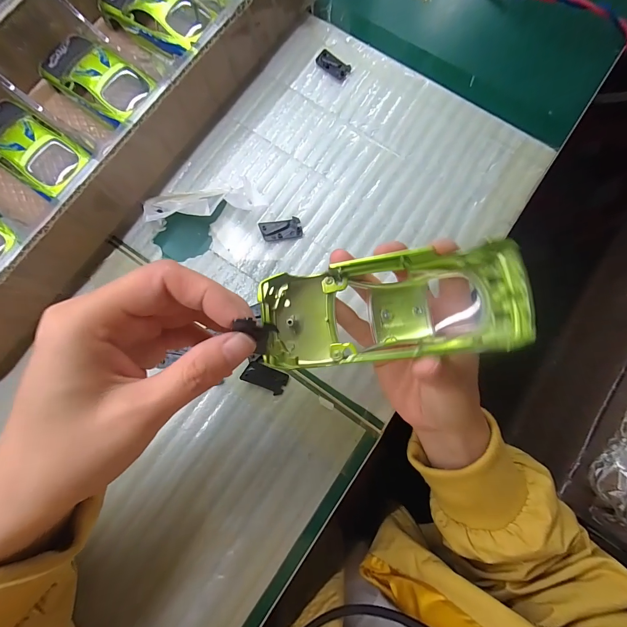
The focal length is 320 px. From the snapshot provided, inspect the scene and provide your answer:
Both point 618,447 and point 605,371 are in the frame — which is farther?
point 605,371

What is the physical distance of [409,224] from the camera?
0.865 feet

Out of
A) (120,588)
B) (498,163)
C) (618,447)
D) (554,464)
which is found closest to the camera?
(120,588)

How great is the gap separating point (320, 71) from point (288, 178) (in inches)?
4.24

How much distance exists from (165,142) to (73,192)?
8.2cm

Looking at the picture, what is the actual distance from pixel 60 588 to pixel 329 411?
0.19 meters

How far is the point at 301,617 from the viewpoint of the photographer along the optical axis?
257mm

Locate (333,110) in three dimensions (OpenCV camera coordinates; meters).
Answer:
(0.017, -0.181, 0.282)

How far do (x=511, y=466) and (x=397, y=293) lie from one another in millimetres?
187

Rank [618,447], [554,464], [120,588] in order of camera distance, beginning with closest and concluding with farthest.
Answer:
[120,588]
[618,447]
[554,464]

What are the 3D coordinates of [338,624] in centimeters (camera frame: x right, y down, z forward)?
(1.8, 22.1, 22.6)

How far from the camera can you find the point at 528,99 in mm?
291

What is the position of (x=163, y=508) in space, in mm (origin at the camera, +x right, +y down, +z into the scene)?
(-110, 143, 233)

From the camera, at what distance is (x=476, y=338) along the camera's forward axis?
0.17 m

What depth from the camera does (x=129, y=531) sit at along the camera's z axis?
0.23 m

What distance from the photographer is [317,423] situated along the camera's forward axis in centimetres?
24.3

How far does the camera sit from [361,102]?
28.1cm

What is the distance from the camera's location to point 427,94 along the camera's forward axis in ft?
0.92

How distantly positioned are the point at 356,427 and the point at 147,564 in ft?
0.58

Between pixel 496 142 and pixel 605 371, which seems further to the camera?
pixel 605 371

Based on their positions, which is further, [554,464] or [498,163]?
[554,464]

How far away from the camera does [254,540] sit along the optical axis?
0.745 feet

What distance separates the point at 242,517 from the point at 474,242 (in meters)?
0.28
